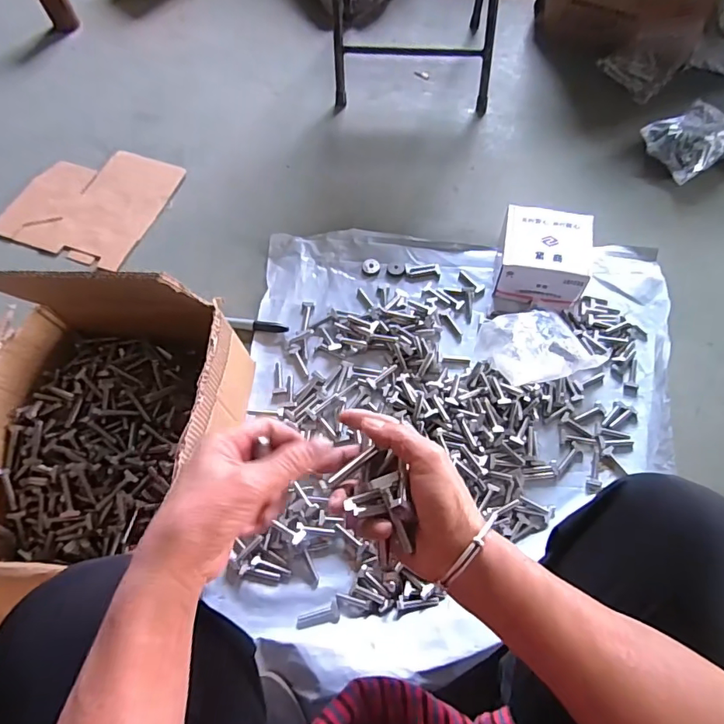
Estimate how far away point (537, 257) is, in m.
0.782
